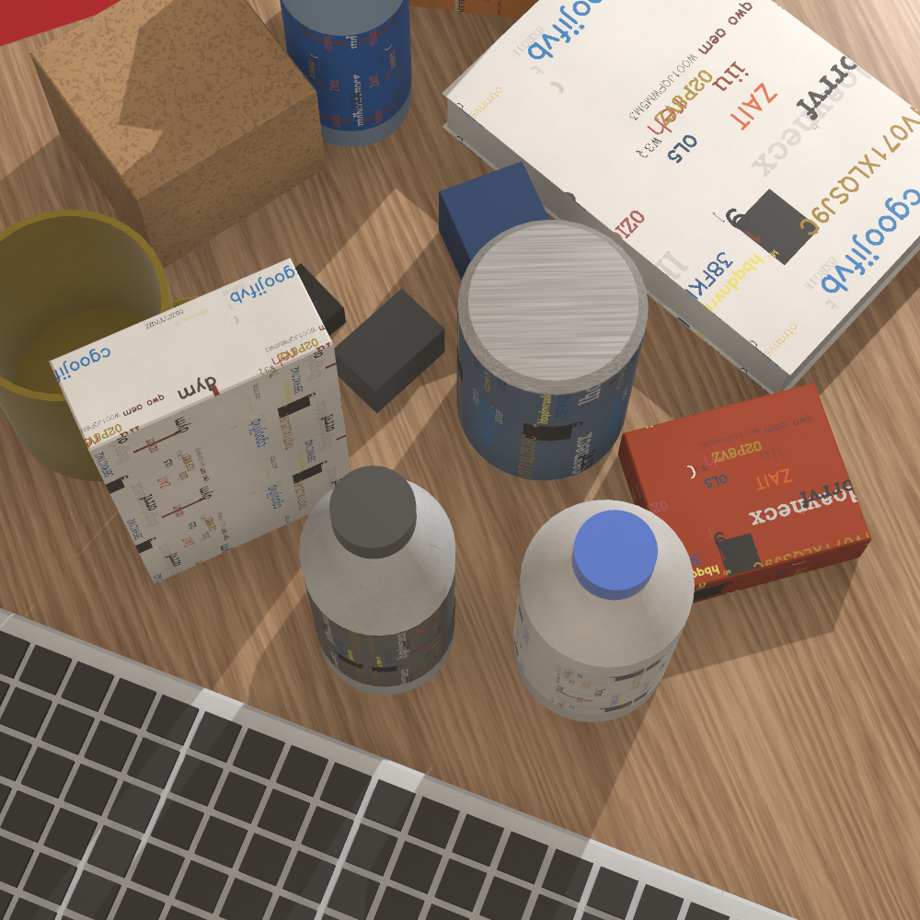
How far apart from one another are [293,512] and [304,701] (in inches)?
3.14

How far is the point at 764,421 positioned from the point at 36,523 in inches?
12.33

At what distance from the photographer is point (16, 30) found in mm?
1851

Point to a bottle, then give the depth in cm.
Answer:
(381, 580), 72.2 cm

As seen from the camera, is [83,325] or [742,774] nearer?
[742,774]

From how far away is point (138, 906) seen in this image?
2.618ft

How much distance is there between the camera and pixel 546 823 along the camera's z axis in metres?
0.814

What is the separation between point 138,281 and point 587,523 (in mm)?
244

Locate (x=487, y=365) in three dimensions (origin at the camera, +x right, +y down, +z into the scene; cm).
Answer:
(1.0, -3.6, 77.9)

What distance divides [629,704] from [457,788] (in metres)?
0.078

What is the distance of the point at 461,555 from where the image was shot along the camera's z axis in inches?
34.05

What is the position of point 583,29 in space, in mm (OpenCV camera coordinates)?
(56, -194, 915)

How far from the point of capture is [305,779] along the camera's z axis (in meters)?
0.815

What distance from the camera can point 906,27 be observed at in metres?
0.953

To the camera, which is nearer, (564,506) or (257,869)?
(257,869)

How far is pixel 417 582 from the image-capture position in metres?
0.730

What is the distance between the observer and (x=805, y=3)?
957 millimetres
